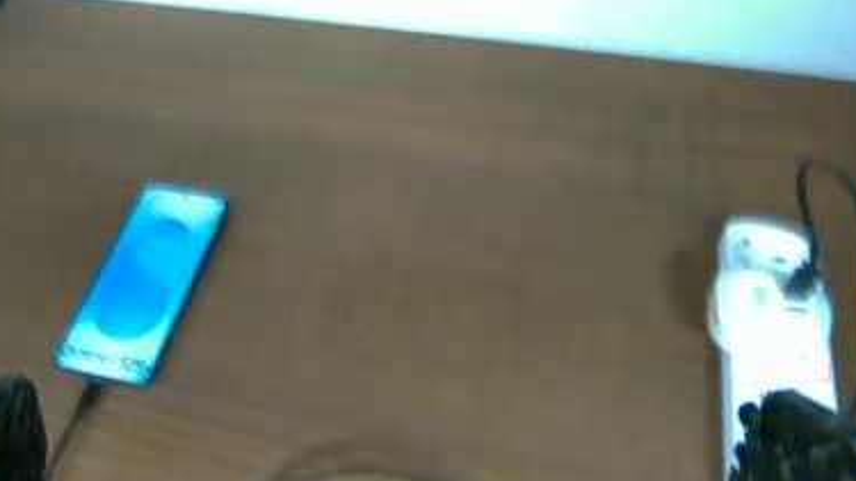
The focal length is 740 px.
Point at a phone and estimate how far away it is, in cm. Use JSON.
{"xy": [128, 313], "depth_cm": 53.4}
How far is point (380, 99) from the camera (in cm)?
67.5
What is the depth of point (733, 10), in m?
0.638
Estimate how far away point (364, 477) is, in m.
0.466
